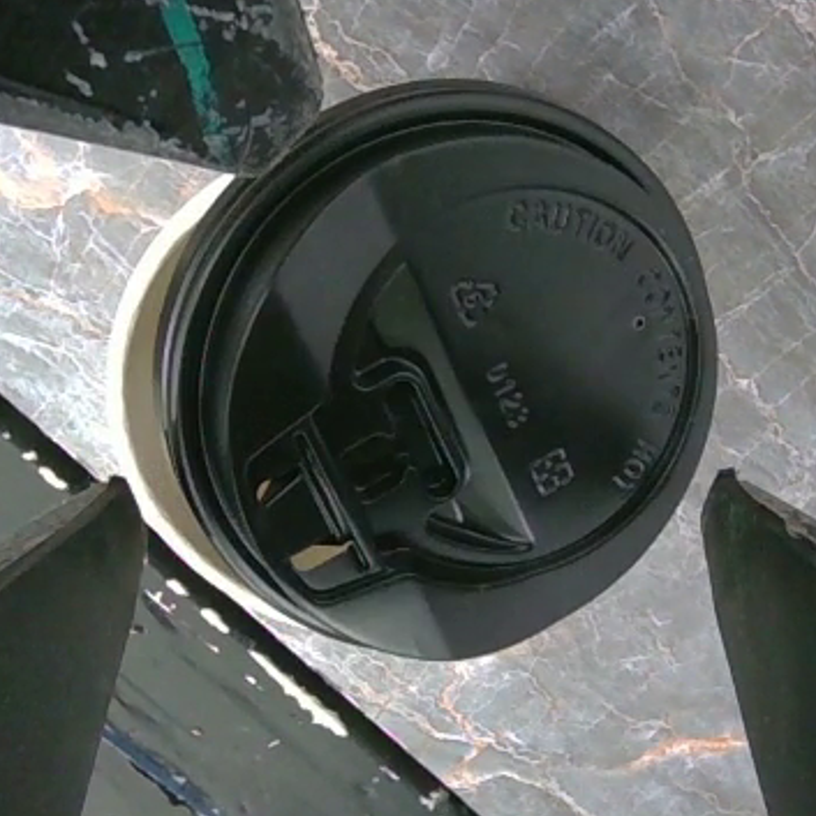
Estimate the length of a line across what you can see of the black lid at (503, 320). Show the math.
True span ≈ 8.3 cm
Edges: (219, 544), (664, 194)
Span in pixels = √((664 − 219)² + (544 − 194)²) = 566 px
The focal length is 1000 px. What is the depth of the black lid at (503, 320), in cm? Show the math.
Depth = focal length × true span / span in pixels = 1000 × 8.3 / 566 = 14.7 cm
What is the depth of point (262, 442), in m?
0.139
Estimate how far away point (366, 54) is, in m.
0.242
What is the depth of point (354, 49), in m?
0.241
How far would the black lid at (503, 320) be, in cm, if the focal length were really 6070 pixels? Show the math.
Depth = focal length × true span / span in pixels = 6070 × 8.3 / 566 = 89.0 cm
